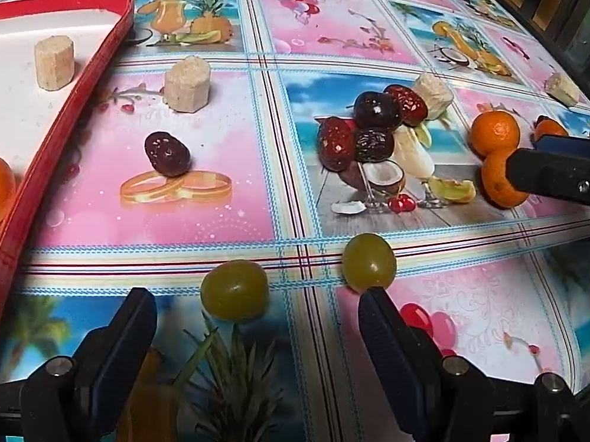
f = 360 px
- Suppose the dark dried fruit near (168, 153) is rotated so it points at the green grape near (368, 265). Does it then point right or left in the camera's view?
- right
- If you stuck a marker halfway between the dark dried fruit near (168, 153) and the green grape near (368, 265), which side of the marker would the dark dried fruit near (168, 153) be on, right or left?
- left
